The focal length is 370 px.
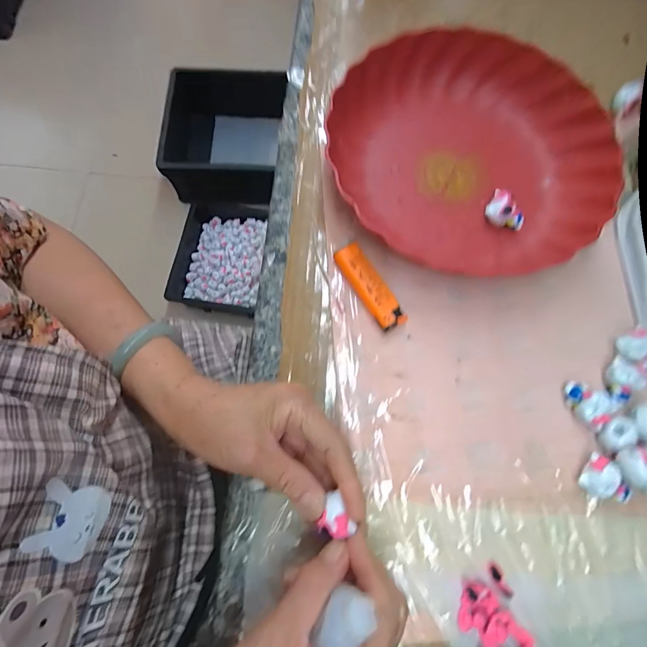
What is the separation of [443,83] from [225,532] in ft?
1.469

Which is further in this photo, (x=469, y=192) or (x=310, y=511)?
(x=469, y=192)

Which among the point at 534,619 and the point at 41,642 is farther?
the point at 534,619

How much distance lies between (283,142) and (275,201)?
0.068 m

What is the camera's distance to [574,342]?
0.999 feet

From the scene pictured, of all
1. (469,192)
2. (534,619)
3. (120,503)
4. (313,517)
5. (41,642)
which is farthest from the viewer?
(469,192)

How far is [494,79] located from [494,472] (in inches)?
14.36

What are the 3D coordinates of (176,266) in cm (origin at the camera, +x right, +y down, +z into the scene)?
(-43.3, -16.8, 108.8)

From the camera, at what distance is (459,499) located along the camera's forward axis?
26.9cm

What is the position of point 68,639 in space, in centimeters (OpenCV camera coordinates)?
(-11.9, 14.7, 17.3)

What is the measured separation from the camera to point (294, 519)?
0.268 meters

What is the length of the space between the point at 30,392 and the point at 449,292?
288 mm

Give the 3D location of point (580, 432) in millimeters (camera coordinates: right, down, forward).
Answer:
(199, 85, 286)

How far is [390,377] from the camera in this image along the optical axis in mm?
297

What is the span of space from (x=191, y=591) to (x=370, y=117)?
0.443 m

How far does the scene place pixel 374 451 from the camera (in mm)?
279

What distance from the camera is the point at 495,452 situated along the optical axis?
0.281 meters

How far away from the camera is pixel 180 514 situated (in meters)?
0.312

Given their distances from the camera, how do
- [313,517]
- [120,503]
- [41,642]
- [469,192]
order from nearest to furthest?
[41,642], [120,503], [313,517], [469,192]

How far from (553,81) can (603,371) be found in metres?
0.273

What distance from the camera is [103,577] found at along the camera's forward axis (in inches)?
7.55

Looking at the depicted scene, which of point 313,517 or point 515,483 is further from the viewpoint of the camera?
point 515,483

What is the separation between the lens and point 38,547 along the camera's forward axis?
0.538 ft
